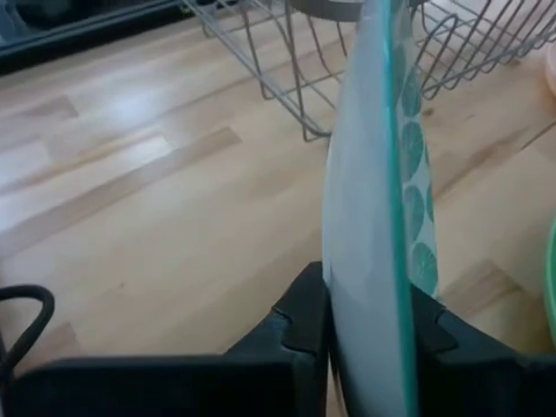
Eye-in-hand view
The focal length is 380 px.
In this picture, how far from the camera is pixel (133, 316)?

234 mm

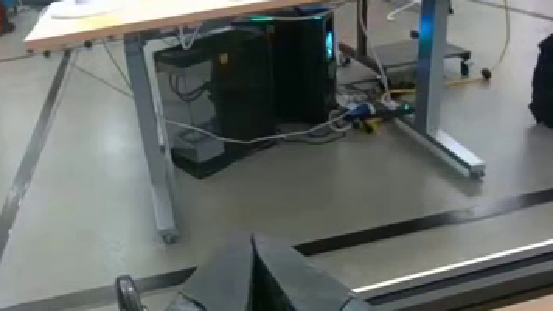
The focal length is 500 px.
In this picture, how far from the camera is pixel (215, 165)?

2202 mm

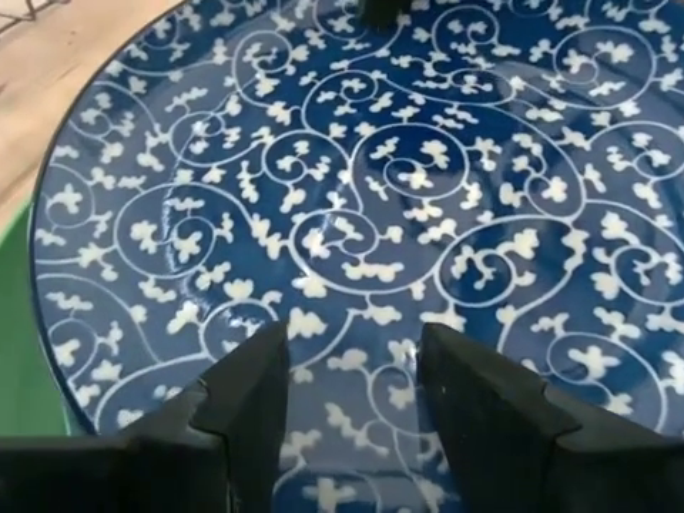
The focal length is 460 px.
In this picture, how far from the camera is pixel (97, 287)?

112 mm

